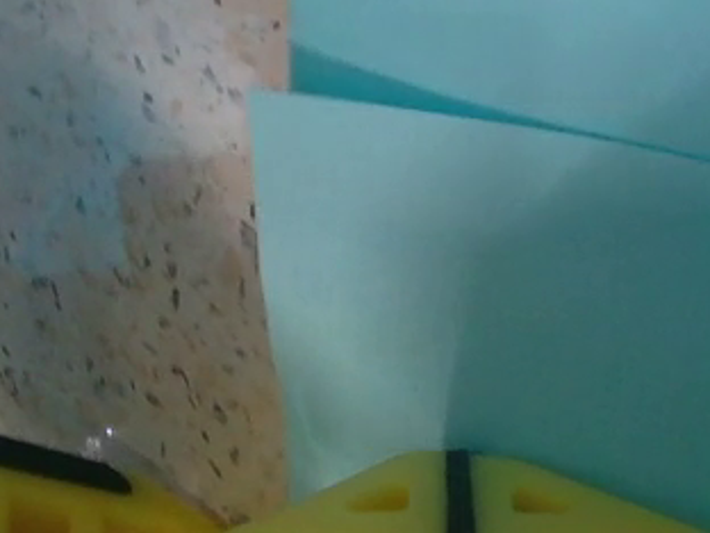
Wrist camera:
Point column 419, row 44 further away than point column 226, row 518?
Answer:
no
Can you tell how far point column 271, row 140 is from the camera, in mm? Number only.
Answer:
99
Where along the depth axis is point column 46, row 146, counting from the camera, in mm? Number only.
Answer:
129
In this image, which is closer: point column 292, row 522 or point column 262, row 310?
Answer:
point column 292, row 522
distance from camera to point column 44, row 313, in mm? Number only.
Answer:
143
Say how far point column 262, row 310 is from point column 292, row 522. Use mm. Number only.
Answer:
37
